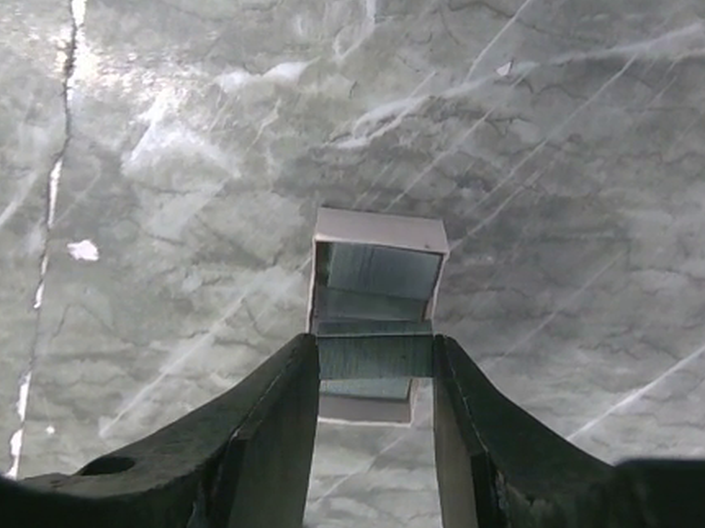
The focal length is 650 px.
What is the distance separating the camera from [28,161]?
14.6cm

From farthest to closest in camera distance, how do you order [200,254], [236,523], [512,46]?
[200,254], [512,46], [236,523]

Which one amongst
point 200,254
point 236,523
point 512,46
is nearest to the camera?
point 236,523

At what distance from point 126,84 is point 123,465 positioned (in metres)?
0.089

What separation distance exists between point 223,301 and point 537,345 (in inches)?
3.29

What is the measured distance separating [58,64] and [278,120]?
0.150 feet

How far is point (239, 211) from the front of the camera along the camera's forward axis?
0.152 metres

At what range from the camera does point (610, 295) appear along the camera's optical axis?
0.534ft

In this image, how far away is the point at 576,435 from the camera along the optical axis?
7.40 inches

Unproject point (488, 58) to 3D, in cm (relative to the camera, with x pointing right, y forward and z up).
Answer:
(2.9, 13.4, 4.3)

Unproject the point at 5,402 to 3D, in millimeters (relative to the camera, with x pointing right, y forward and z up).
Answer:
(-95, 181, -38)

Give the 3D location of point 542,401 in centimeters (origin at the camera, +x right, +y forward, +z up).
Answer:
(5.4, 18.1, -3.9)

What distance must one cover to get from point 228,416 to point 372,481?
0.114 meters

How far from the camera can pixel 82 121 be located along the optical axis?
14.2cm

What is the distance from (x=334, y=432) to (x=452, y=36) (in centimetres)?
11.3

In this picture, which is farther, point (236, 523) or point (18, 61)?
point (18, 61)

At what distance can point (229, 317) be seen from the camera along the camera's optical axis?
6.57 inches

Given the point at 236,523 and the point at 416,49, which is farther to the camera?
the point at 416,49

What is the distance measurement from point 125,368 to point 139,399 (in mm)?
11

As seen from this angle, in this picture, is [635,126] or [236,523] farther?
[635,126]

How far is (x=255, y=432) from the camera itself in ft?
0.297

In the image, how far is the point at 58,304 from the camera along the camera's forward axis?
165 millimetres

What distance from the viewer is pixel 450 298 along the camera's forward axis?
164 millimetres
